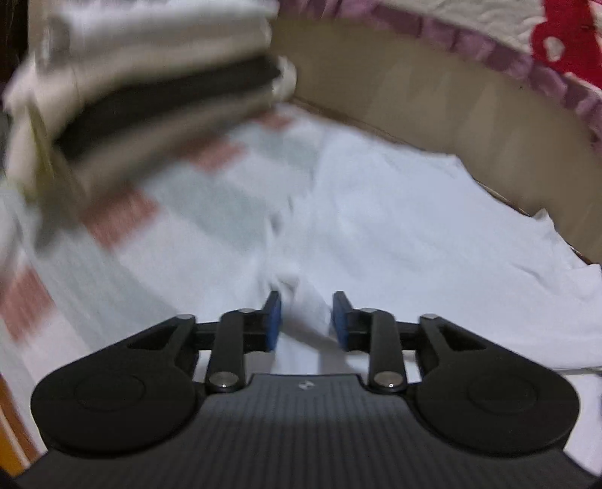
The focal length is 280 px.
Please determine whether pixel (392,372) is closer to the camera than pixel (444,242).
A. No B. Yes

B

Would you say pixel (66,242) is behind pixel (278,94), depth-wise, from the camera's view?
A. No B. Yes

A

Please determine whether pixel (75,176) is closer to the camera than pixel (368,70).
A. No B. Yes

B

